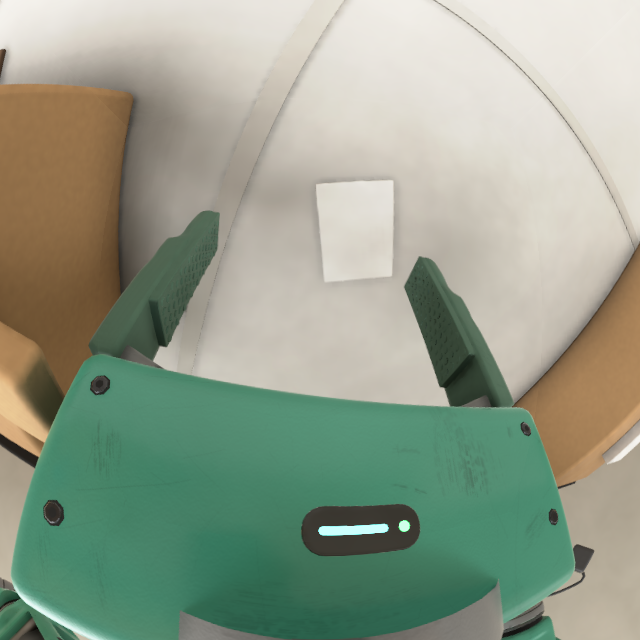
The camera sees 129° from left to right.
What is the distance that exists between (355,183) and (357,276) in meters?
0.065

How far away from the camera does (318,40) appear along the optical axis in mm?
107

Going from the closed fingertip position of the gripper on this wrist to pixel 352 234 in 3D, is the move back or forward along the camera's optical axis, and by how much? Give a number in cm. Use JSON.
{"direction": "forward", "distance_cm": 3.7}

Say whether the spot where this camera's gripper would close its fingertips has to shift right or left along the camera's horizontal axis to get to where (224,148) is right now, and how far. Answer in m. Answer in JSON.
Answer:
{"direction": "left", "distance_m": 0.058}

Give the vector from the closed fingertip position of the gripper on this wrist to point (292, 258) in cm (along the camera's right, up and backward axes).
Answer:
(-1.8, 0.6, -4.8)

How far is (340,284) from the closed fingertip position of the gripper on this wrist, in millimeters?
65

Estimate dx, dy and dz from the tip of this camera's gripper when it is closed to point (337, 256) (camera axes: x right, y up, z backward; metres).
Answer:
(0.012, 0.007, -0.046)

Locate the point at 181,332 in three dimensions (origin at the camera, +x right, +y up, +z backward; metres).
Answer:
(-0.118, -0.011, -0.221)

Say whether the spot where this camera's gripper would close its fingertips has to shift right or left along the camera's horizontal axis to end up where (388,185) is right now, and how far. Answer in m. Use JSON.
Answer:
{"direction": "right", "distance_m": 0.043}

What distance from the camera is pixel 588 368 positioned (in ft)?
0.742

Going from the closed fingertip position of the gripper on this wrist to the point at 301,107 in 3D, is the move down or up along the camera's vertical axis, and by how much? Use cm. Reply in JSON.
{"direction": "up", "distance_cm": 8.8}

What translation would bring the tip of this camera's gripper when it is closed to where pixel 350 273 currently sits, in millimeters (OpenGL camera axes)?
(22, -3, -54)

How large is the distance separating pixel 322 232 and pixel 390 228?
0.149 feet

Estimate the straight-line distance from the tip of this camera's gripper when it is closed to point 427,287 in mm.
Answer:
57

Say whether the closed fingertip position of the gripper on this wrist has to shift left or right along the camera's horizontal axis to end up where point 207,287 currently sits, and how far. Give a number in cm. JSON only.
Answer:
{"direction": "left", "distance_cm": 8.2}

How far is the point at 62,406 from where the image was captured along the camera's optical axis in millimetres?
34

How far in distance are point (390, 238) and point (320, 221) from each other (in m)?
0.049

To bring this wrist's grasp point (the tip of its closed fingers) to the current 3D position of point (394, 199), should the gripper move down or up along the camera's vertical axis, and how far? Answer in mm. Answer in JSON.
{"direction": "up", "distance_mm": 43}

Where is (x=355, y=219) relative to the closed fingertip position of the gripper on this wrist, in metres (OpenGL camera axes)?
(0.023, 0.029, -0.031)

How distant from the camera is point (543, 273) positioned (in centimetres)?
20.3
